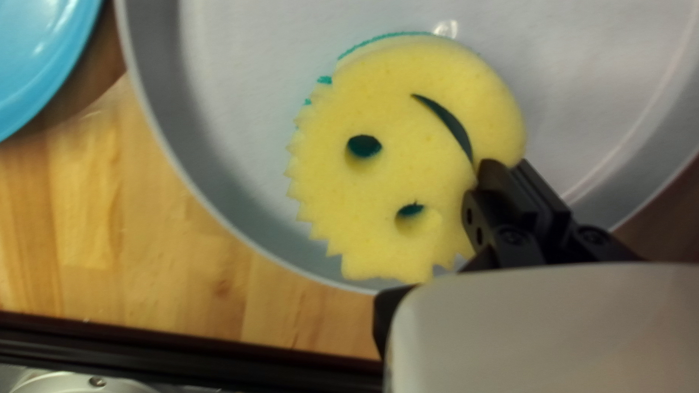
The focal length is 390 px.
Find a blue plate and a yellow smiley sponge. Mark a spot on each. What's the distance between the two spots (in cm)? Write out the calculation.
Blue plate: pixel (44, 25), depth ~ 16.1 cm
Yellow smiley sponge: pixel (382, 168), depth ~ 15.0 cm
Offset in the image plane ~ 15.2 cm
Depth offset = 16.1 - 15.0 = 1.1 cm
Straight-line distance = sqrt(offset in the image plane**2 + depth offset**2) = sqrt(15.2**2 + 1.1**2) = 15.2 cm
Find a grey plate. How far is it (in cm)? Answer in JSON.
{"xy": [593, 58], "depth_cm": 17.5}
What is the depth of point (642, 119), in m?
0.19
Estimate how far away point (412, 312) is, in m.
0.07
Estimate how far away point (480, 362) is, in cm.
6.3
